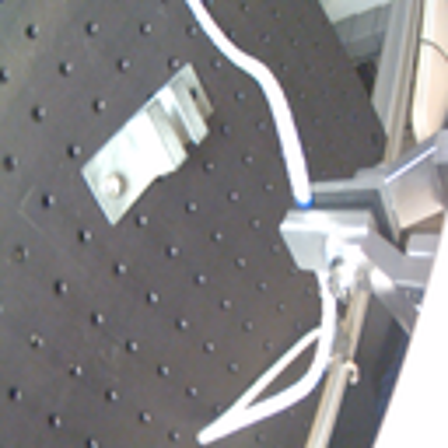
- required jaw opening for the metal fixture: 3.8 cm
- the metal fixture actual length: 8.9 cm
